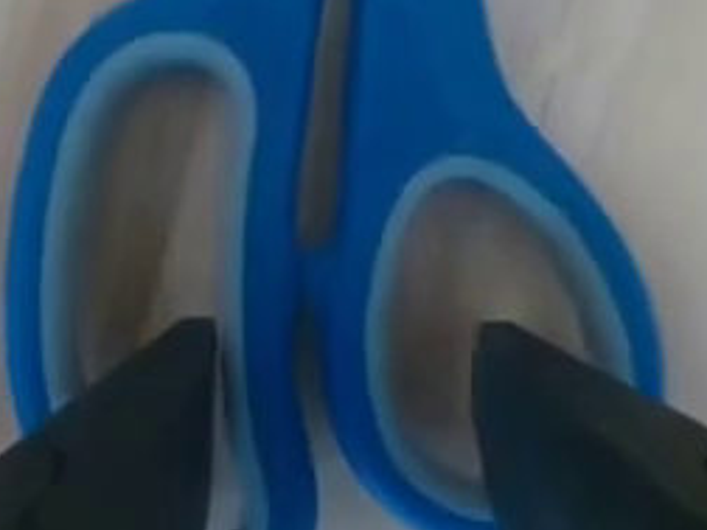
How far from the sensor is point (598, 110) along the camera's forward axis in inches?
4.37

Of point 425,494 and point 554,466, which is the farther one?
point 425,494

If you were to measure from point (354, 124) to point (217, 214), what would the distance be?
19 millimetres

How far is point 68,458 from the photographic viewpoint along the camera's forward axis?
0.072 meters

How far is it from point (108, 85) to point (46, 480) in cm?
4.9

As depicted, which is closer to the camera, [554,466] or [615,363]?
[554,466]

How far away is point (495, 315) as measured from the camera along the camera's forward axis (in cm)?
11.2

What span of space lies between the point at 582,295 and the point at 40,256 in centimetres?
6.3

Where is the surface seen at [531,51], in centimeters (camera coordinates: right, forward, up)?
(2.1, 10.9, 2.5)

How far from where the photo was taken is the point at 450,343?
0.113 metres

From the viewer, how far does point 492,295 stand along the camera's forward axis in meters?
0.112

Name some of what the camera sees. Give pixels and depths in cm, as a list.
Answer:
- scissors [326, 256]: 10.5 cm

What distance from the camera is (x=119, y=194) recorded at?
10.5 centimetres

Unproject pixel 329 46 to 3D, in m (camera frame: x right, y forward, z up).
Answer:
(-0.003, 0.106, 0.026)

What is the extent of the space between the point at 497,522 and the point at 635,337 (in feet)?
0.089

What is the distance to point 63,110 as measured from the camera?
100mm

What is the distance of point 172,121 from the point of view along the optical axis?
105mm
